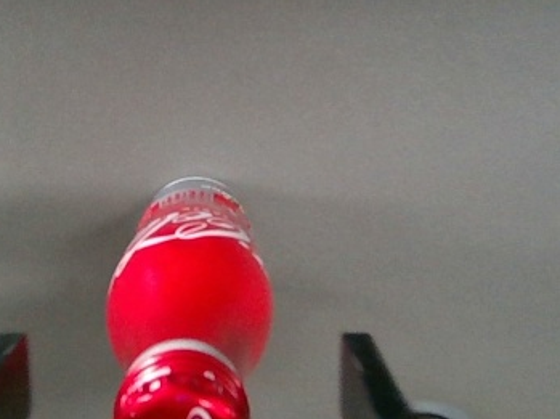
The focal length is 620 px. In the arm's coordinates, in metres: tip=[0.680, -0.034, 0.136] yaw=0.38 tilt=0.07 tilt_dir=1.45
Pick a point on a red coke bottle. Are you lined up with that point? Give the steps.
Red coke bottle: pixel (188, 313)
Going straight down, the gripper lands at: (177, 351)
Gap right in the image ≈ 0.003 m
Gap up in the image ≈ 0.010 m
Image right, in the arm's axes = (cos(yaw), sin(yaw)) = (cos(0.38), sin(0.38)) = (0.929, 0.371)
Image up, in the arm's axes = (-sin(yaw), cos(yaw)) = (-0.371, 0.929)
Move = gap right × image right + gap up × image up = 0.003 × (0.929, 0.371) + 0.010 × (-0.371, 0.929) = (-0.001, 0.010) m
New position = tip + move = (0.680, -0.034) + (-0.001, 0.010) = (0.679, -0.024) m
Distance to move = √((-0.001)² + 0.010²) = 0.010 m
Lined up (within 0.02 m)? 0.010 < 0.02, so yes
